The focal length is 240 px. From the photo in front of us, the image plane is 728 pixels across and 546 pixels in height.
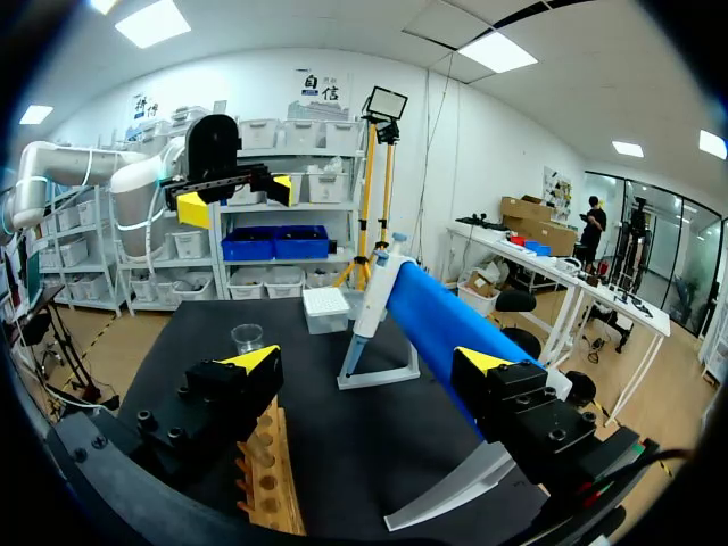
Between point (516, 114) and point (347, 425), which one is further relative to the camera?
point (516, 114)

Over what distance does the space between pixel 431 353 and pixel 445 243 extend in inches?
110.58

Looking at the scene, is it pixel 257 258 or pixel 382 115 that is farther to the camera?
pixel 257 258

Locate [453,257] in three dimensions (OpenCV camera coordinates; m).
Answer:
(1.044, -0.105, 2.855)

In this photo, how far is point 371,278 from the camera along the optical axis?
29.9 centimetres

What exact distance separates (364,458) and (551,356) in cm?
187.1

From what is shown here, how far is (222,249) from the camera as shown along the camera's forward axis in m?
1.599

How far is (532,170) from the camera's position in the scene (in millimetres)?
2957

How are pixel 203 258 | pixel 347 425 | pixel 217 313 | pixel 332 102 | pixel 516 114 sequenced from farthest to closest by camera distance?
pixel 516 114 > pixel 332 102 > pixel 203 258 > pixel 217 313 > pixel 347 425

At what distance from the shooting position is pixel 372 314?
0.306m

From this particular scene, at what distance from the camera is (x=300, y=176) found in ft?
5.103

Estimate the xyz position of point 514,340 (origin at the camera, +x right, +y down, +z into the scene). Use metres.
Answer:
(0.872, 0.447, 1.197)

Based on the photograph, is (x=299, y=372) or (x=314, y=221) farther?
(x=314, y=221)

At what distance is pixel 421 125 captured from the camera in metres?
2.268

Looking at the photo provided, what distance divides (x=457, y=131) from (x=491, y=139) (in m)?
0.603

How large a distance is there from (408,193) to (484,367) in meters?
2.572

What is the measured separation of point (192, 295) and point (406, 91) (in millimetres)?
2842

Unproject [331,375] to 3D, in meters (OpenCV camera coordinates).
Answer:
(-0.075, 0.220, 0.442)

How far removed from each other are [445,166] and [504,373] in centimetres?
286.0

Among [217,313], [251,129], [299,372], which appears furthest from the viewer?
[251,129]

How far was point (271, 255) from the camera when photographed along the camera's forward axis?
1722 millimetres

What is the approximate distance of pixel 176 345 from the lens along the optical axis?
431 millimetres

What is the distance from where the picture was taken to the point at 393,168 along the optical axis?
232.7 cm
